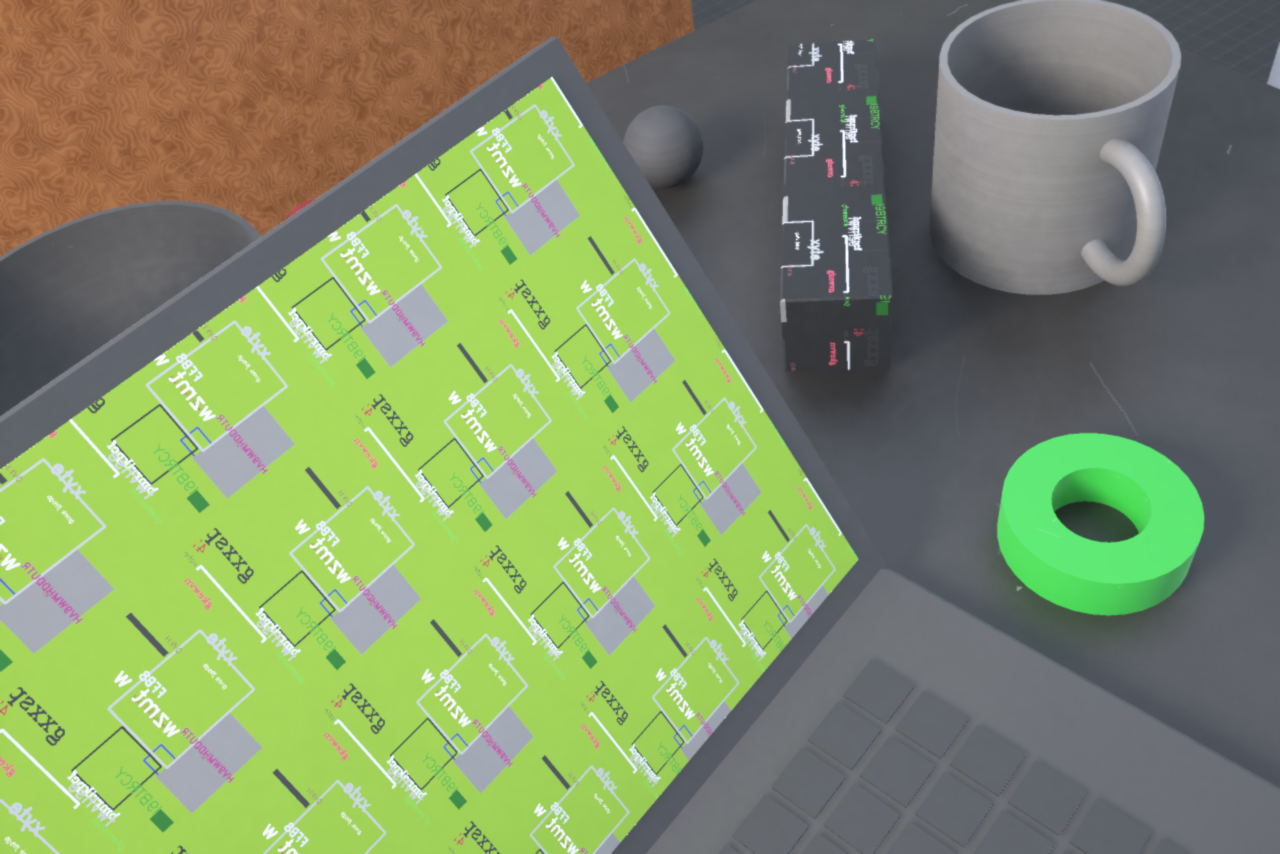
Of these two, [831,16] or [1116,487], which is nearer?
[1116,487]

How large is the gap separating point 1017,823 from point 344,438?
8.54 inches

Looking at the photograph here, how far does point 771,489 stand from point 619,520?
0.189 feet

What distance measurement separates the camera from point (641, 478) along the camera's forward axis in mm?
331

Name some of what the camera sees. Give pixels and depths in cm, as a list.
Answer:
- mug [1052,170]: 43.0 cm

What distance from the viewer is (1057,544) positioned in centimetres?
37.2

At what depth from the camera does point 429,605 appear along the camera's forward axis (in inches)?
11.61

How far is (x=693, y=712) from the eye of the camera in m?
0.34

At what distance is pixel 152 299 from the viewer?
1.753 ft

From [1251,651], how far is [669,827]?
19.4 centimetres

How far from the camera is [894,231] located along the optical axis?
518 millimetres

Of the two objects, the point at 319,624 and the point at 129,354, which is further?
the point at 319,624

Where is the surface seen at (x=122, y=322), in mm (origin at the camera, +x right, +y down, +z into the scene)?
(-247, -50, 533)

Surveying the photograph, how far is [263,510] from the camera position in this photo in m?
0.27

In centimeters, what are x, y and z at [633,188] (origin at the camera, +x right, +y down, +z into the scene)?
(-0.2, -7.1, 33.3)

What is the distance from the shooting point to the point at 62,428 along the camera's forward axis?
0.818 ft

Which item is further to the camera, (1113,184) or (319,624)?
(1113,184)

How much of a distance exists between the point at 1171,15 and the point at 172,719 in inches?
86.54
